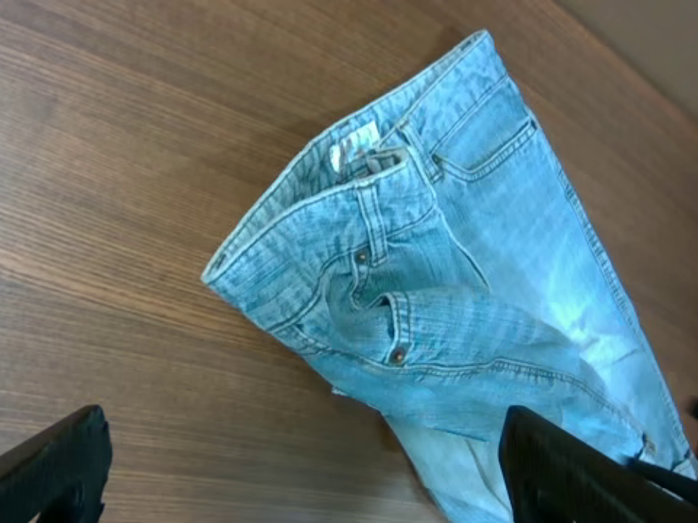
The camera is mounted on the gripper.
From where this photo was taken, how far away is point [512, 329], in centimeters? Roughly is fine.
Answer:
Roughly 30 centimeters.
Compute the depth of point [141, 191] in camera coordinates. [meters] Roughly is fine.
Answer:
That's 0.27 meters.
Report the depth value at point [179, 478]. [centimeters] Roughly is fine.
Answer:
That's 27 centimeters.
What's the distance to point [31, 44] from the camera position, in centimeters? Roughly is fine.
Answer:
Depth: 24 centimeters.
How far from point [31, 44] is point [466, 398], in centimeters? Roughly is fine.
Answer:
approx 32 centimeters
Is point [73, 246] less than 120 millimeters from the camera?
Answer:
No
